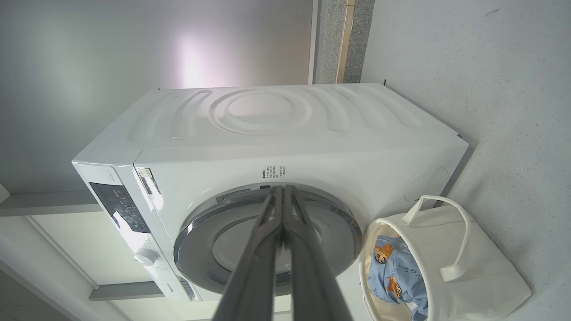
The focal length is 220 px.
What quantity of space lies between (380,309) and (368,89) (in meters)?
0.68

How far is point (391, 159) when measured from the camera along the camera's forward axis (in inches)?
18.46

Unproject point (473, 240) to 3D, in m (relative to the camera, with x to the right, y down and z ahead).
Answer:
(0.386, 0.164, 0.431)

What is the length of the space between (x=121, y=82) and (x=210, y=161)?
1169 millimetres

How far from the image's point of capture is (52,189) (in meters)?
1.45

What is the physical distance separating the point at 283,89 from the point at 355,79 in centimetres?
45.1

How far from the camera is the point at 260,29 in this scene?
3.843 ft

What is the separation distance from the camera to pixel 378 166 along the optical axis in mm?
477

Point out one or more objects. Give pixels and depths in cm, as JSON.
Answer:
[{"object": "door", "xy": [338, 214], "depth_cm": 49.3}]

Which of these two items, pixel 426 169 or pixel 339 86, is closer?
pixel 426 169

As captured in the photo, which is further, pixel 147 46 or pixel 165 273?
pixel 147 46

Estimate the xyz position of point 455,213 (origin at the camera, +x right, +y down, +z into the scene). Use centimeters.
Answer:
(39.3, 12.3, 49.0)

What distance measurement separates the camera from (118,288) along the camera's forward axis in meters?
1.72

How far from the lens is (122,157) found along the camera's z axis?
0.43m

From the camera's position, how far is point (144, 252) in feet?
1.85

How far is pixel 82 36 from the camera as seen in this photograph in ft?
3.49

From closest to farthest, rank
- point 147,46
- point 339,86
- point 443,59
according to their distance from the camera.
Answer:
point 443,59, point 339,86, point 147,46

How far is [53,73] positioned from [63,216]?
869 millimetres
